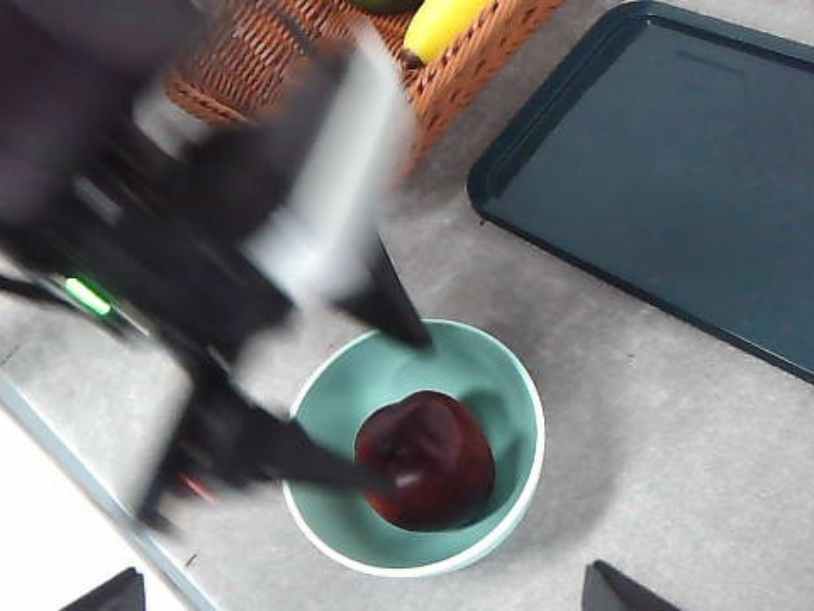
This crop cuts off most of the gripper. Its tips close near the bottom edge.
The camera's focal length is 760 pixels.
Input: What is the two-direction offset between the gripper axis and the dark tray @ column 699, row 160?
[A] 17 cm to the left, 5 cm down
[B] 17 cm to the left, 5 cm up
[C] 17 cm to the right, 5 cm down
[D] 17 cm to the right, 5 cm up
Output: D
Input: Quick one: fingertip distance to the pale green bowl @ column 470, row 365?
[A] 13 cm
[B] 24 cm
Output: B
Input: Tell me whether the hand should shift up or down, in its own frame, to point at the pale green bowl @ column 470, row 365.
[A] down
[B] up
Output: A
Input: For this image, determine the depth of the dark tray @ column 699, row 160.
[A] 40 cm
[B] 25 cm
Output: A
